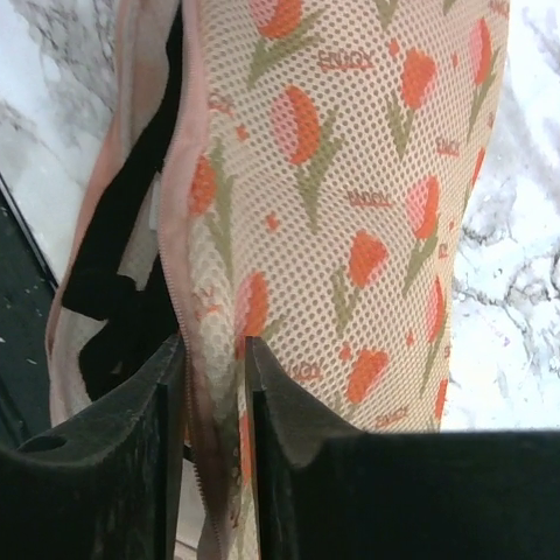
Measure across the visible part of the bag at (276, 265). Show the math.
Actual size ≈ 16.2 cm
Endpoints: (77, 230), (449, 297)
Apparent size = √((449 − 77)² + (297 − 230)²) = 378 px
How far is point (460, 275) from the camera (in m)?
0.268
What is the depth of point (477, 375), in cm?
27.0
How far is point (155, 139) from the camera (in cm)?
20.3
